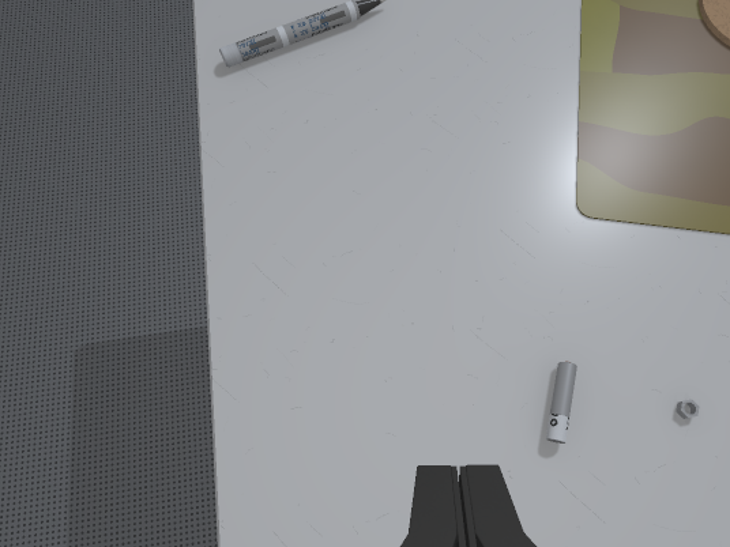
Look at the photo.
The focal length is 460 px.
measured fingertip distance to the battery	13.5 cm.
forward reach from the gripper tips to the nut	11.8 cm.
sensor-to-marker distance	31.8 cm.
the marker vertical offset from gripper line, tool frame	Up 16.1 cm.
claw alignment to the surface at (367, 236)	Left 4.4 cm, up 3.6 cm.
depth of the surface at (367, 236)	28.8 cm.
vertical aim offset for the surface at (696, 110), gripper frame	Up 11.0 cm.
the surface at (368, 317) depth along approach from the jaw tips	14.8 cm.
